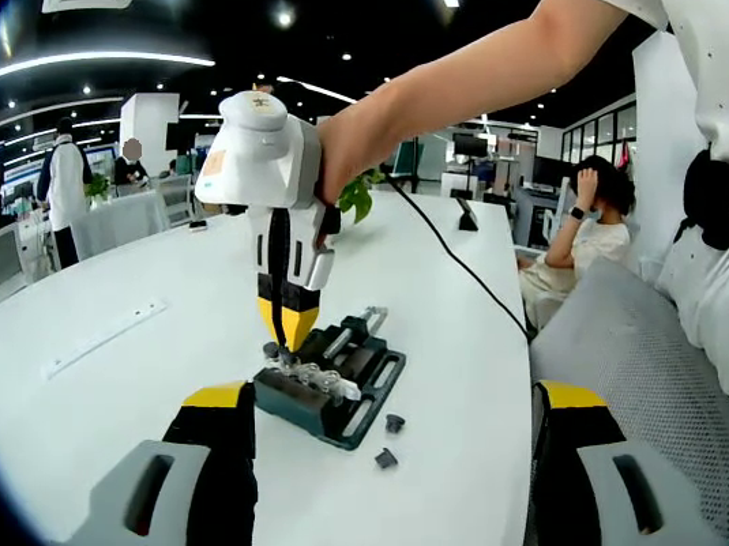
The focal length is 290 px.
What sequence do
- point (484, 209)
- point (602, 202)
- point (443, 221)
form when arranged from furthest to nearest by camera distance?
1. point (484, 209)
2. point (443, 221)
3. point (602, 202)

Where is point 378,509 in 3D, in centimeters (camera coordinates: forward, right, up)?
(16.8, 0.6, -18.4)

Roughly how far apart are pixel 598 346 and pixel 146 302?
715 millimetres

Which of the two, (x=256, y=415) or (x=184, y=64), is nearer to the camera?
(x=256, y=415)

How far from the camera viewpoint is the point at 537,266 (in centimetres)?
97.2

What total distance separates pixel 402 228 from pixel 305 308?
817 mm

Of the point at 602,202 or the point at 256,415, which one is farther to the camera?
the point at 602,202

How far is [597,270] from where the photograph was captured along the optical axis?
0.910ft

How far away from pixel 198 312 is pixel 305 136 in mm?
386

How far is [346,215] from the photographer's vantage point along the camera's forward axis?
115.1 centimetres

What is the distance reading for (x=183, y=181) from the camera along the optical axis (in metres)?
2.525

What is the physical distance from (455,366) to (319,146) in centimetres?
29.0

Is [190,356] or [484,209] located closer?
[190,356]

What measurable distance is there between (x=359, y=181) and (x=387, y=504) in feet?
2.182

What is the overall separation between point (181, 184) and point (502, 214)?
2.981 metres

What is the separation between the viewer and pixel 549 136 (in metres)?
4.987

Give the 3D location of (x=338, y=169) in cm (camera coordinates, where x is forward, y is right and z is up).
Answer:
(21.0, -2.1, 7.9)

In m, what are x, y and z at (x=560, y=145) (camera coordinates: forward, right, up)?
(4.967, 4.415, 2.917)

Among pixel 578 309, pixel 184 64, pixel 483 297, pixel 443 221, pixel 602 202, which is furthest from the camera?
pixel 184 64

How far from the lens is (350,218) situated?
1116mm

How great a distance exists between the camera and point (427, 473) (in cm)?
19.9

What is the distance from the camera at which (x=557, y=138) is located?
4.935 metres

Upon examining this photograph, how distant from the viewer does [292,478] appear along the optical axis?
19.2cm
